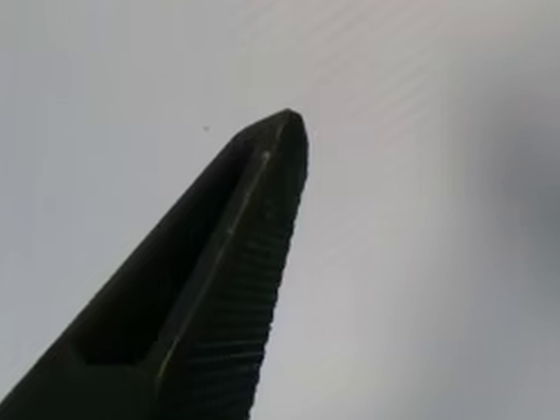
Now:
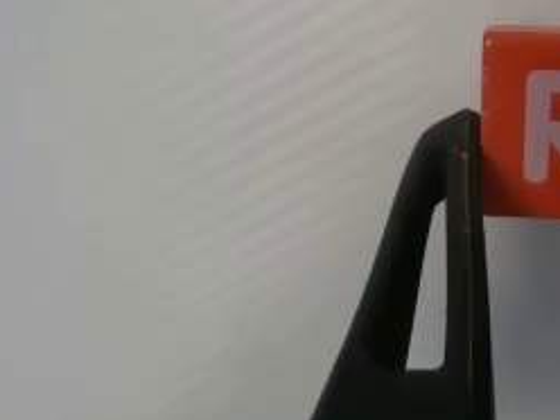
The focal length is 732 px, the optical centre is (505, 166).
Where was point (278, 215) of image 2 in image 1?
out of view
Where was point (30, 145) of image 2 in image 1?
out of view
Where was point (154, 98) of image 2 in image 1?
out of view
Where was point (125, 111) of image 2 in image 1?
out of view
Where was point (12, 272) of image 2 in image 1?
out of view
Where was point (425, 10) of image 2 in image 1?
out of view
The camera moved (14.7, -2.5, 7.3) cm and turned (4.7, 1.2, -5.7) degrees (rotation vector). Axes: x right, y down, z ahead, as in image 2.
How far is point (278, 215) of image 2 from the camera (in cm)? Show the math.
In image 1: out of view, so can't triangulate
Estimated depth ≈ 15.9 cm
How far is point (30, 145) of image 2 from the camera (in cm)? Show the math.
In image 1: out of view, so can't triangulate
Estimated depth ≈ 15.7 cm
